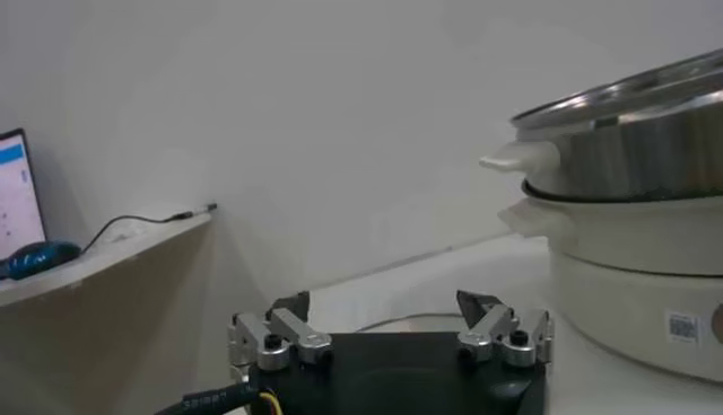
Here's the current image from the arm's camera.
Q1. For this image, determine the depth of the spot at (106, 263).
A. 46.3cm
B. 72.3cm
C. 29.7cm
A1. A.

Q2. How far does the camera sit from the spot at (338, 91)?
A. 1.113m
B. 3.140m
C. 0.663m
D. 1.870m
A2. C.

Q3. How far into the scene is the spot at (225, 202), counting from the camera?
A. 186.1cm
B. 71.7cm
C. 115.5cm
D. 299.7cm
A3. B.

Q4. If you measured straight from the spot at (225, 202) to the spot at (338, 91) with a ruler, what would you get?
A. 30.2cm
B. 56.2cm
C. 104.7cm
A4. A.

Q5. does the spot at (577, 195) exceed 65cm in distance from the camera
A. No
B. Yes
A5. A.

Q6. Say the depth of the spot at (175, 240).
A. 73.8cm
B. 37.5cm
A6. A.

